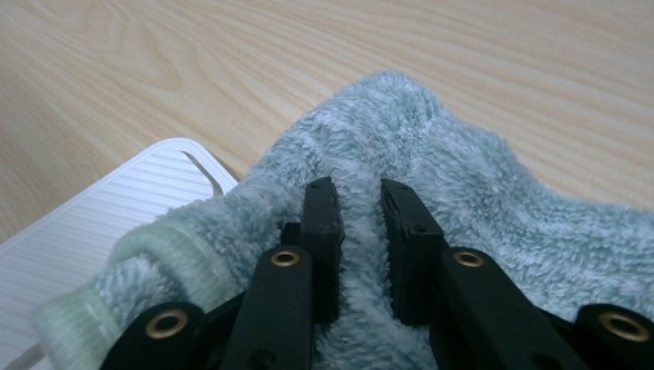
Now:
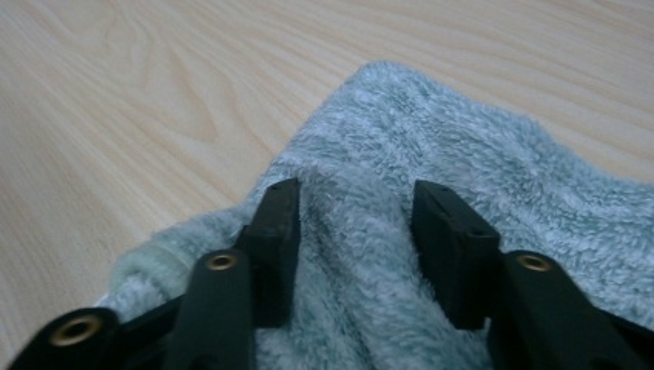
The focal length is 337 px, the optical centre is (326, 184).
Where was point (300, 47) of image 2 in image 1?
[253, 18]
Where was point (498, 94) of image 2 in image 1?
[411, 45]
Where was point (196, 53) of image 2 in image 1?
[165, 26]
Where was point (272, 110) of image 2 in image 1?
[228, 65]
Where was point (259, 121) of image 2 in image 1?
[218, 73]
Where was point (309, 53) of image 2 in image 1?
[260, 22]
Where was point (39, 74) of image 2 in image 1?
[25, 47]
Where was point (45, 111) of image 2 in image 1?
[32, 75]
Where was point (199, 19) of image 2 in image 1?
[168, 1]
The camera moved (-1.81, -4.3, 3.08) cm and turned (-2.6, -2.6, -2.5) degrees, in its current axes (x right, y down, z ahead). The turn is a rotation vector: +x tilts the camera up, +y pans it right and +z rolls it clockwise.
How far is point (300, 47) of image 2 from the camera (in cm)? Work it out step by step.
Match in image 1: (253, 18)
Lens distortion: small
Without the rotation = (253, 18) rotated by (2.6, 2.6, 2.5) degrees = (275, -3)
Parallax in y = -3 - 47 = -50 px
Pixels from centre = -3 - 184 = -187 px
Depth = (focal length · move down - pixels from centre · move ahead) / parallax = (337 · (-4.3) - (-187) · 3.08) / (-50) = (-1449.1 - (-575.96)) / (-50) = -873.14 / (-50) = 17.5 cm
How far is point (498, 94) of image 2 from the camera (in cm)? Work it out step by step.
Match in image 1: (411, 45)
Lens distortion: small
Without the rotation = (411, 45) rotated by (2.6, 2.6, 2.5) degrees = (436, 29)
Parallax in y = 29 - 94 = -65 px
Pixels from centre = 29 - 184 = -155 px
Depth = (focal length · move down - pixels from centre · move ahead) / parallax = (337 · (-4.3) - (-155) · 3.08) / (-65) = (-1449.1 - (-477.4)) / (-65) = -971.7 / (-65) = 14.9 cm
